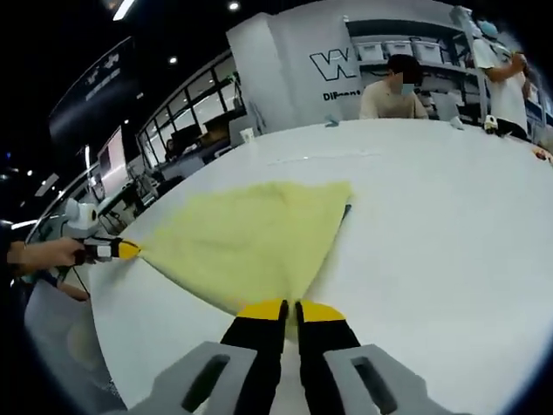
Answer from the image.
> The spot at pixel column 194, row 146 is it farther from camera than the spot at pixel column 335, row 228? Write 1 for yes and 0 for no.
1
> The spot at pixel column 356, row 158 is it farther from camera than the garment at column 249, row 242? Write 1 for yes and 0 for no.
1
> The spot at pixel column 265, row 285 is it farther from camera than the spot at pixel column 288, row 159? Write 1 for yes and 0 for no.
0
